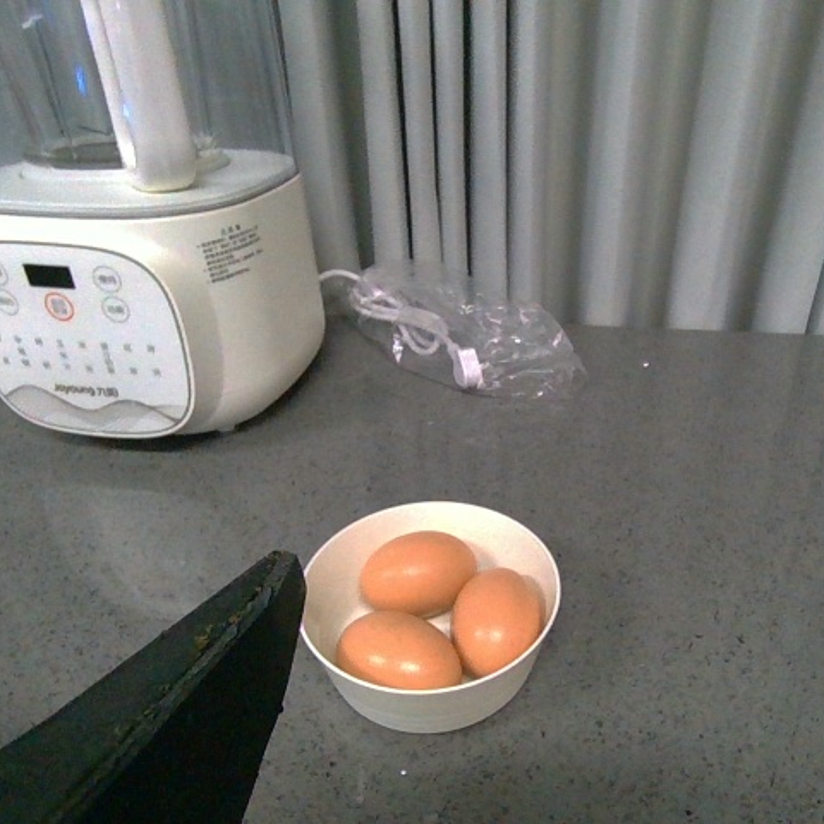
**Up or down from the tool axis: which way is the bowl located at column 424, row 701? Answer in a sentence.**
In the gripper's frame, the vertical direction toward the bowl located at column 424, row 701 is down.

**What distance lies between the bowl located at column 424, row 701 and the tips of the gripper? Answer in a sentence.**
The distance from the fingertips to the bowl located at column 424, row 701 is 198 mm.

